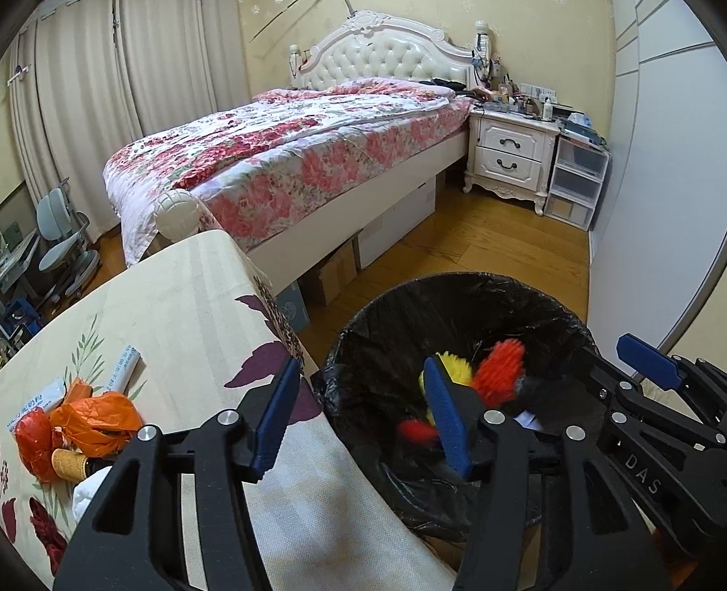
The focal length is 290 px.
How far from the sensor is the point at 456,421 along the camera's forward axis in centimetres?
7.8

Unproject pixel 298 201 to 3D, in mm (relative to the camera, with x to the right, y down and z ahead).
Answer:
(-170, -247, 719)

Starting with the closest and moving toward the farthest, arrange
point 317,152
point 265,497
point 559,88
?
point 265,497
point 317,152
point 559,88

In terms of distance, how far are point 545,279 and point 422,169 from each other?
750 millimetres

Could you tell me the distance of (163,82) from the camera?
1.624 meters

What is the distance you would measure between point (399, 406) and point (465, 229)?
130.6 centimetres

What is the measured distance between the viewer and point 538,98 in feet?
4.308

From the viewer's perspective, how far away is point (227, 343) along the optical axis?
0.610ft

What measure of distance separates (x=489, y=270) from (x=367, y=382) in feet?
3.487

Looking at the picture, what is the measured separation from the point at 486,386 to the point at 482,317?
0.092 m

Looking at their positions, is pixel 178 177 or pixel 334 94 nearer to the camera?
pixel 178 177

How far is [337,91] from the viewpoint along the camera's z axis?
5.175 feet

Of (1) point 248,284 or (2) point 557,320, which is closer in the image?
(1) point 248,284

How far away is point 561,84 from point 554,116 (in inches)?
13.47

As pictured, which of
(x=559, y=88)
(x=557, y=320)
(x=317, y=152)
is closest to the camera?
(x=557, y=320)

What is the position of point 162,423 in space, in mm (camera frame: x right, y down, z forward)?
(-127, 82, 137)

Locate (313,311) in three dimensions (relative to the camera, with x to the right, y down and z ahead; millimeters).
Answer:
(-186, 60, 1068)

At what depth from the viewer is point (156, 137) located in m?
1.343

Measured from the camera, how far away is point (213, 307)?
0.213 metres

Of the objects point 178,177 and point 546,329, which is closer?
point 546,329

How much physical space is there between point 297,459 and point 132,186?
925 millimetres

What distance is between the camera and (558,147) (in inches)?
46.49

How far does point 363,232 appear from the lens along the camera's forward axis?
3.616 ft
